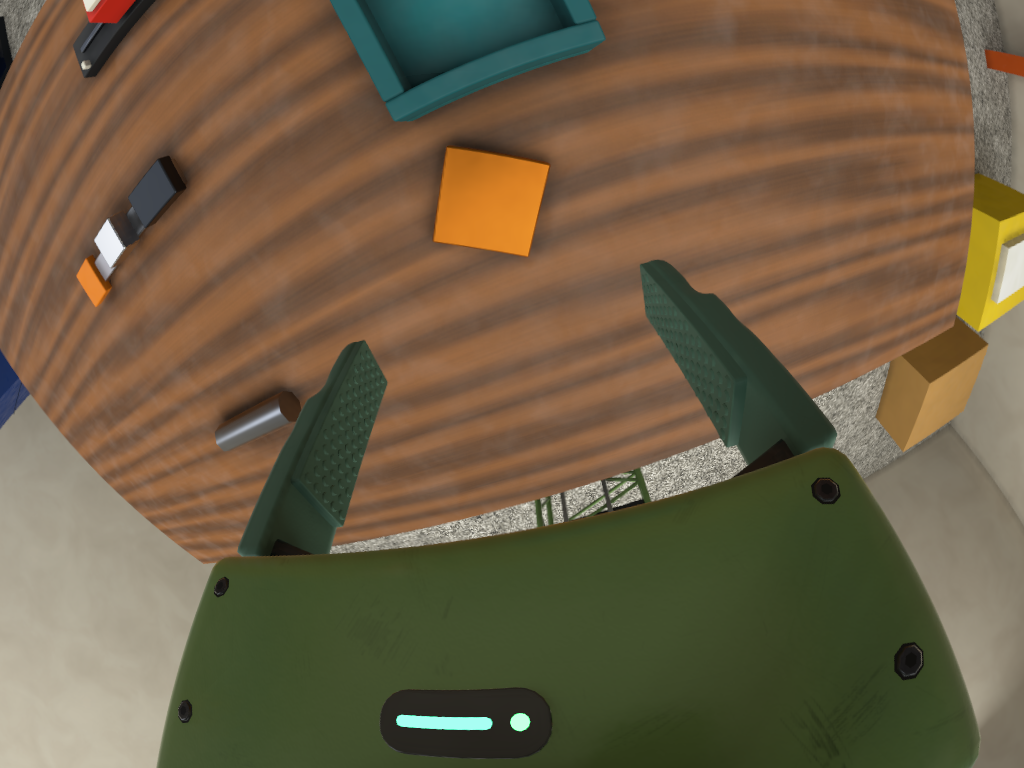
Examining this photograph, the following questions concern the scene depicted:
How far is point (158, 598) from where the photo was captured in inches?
68.04

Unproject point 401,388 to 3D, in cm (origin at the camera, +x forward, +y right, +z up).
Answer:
(38.9, -11.0, -0.4)

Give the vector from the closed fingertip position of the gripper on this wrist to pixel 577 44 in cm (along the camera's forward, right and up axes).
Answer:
(3.0, 4.2, 17.9)

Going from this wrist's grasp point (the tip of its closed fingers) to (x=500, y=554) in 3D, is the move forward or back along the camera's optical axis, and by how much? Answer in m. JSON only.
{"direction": "back", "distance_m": 0.098}

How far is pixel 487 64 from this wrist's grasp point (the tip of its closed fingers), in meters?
0.17

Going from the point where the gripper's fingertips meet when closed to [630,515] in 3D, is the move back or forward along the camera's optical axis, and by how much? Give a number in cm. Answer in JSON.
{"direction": "back", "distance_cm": 9.8}

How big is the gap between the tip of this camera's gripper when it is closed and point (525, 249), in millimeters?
172

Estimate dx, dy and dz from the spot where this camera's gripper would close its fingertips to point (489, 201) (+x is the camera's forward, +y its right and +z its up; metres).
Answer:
(0.127, -0.013, 0.112)

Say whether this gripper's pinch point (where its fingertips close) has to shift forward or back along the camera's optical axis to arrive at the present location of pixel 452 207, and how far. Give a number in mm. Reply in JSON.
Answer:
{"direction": "forward", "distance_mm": 128}

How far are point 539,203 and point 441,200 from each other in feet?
0.24

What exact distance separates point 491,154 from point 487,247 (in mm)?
72

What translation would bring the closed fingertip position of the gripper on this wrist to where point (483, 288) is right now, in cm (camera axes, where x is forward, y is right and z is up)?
(18.4, -2.1, 5.9)

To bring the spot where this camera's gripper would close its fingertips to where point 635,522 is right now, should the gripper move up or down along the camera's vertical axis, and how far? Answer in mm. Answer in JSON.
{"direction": "down", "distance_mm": 38}

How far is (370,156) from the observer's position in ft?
0.84

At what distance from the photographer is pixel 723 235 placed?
0.987 ft

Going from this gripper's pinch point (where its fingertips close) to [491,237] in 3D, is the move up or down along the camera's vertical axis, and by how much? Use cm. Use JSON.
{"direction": "up", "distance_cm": 8.9}

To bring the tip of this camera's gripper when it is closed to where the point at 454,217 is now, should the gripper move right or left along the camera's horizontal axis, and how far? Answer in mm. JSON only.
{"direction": "left", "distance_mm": 40}

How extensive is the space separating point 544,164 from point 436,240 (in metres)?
0.10

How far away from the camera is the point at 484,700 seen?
3.2 centimetres

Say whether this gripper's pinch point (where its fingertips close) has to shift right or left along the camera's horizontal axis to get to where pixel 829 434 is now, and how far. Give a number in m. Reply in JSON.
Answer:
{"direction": "right", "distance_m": 0.061}
